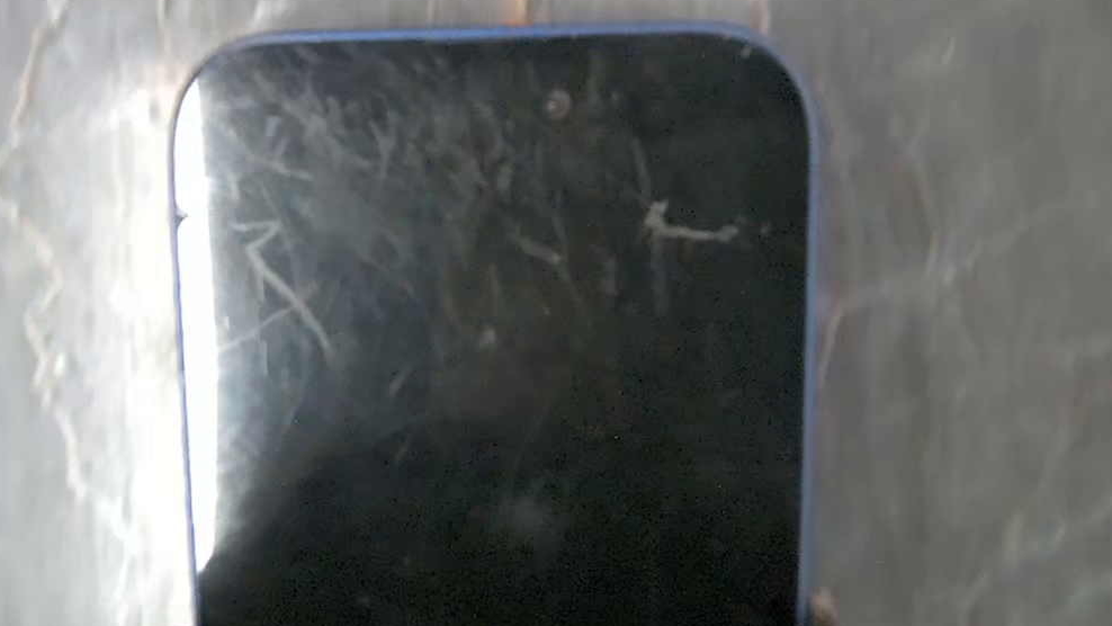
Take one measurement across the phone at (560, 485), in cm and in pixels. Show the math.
True size ≈ 7.2 cm
Edge pixels: (191, 490), (807, 483)
Apparent size = √((807 - 191)² + (490 - 483)²) = 616 px
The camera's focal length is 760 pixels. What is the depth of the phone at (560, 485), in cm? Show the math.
Distance from the camera = focal length × true size / apparent size = 760 × 7.2 / 616 = 8.9 cm
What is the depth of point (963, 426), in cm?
9.6
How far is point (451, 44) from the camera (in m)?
0.09
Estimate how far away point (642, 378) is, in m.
0.09
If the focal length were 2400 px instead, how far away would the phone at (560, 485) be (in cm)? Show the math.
Distance from the camera = focal length × true size / apparent size = 2400 × 7.2 / 616 = 28.1 cm
